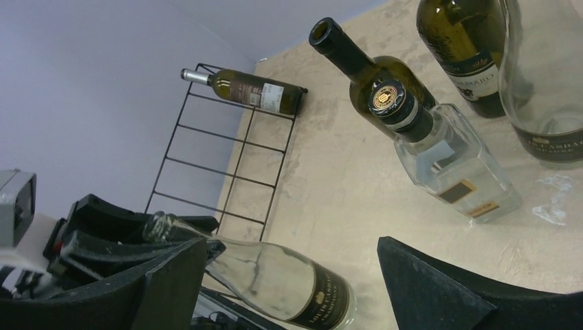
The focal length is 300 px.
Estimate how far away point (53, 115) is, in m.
0.652
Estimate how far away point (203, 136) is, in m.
0.887
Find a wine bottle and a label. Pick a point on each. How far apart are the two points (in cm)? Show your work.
Wine bottle: pixel (264, 93), depth ≈ 68.7 cm
Label: pixel (320, 316), depth ≈ 35.6 cm
Difference across the image ≈ 36.6 cm
Depth difference = 68.7 − 35.6 = 33.1 cm
Straight-line distance = √(difference across the image² + depth difference²) = √(36.6² + 33.1²) = 49.3 cm
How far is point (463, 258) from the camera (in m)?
0.390
